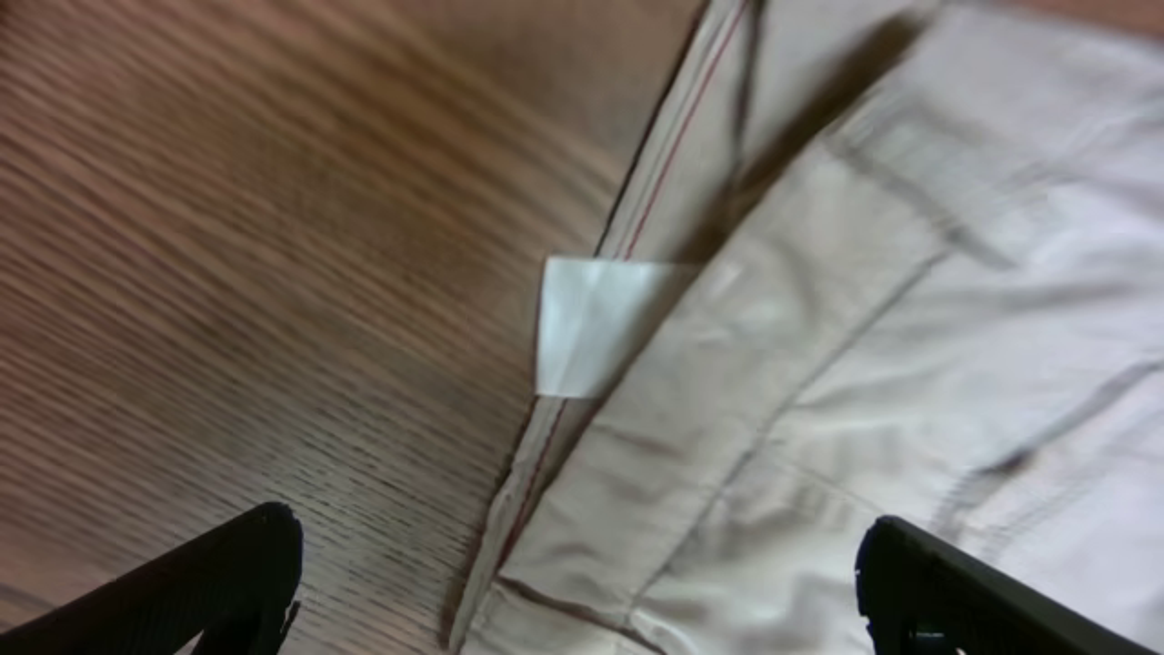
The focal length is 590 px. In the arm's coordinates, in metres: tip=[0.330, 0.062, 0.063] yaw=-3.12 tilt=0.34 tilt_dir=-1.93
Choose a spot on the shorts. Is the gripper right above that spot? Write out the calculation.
Shorts: pixel (873, 346)
Where the gripper would land: (547, 417)
Error right in the image ~ 0.094 m
Error up in the image ~ 0.018 m
Image right, in the arm's axes = (cos(yaw), sin(yaw)) = (cos(-3.12), sin(-3.12)) = (-1.000, -0.022)
Image up, in the arm's axes = (-sin(yaw), cos(yaw)) = (0.022, -1.000)
Move = error right * image right + error up * image up = 0.094 * (-1.000, -0.022) + 0.018 * (0.022, -1.000) = (-0.094, -0.020) m
New position = tip + move = (0.330, 0.062) + (-0.094, -0.020) = (0.236, 0.042) m
Length of the move = sqrt((-0.094)**2 + (-0.020)**2) = 0.096 m
Lined up (within 0.02 m)? 0.096 >= 0.02, so no
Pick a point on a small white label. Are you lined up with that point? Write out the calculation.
Small white label: pixel (590, 322)
Where the gripper would land: (547, 417)
Error right in the image ~ 0.011 m
Error up in the image ~ 0.026 m
Image right, in the arm's axes = (cos(yaw), sin(yaw)) = (cos(-3.12), sin(-3.12)) = (-1.000, -0.022)
Image up, in the arm's axes = (-sin(yaw), cos(yaw)) = (0.022, -1.000)
Move = error right * image right + error up * image up = 0.011 * (-1.000, -0.022) + 0.026 * (0.022, -1.000) = (-0.010, -0.026) m
New position = tip + move = (0.330, 0.062) + (-0.010, -0.026) = (0.320, 0.036) m
Length of the move = sqrt((-0.010)**2 + (-0.026)**2) = 0.028 m
Lined up (within 0.02 m)? 0.028 >= 0.02, so no
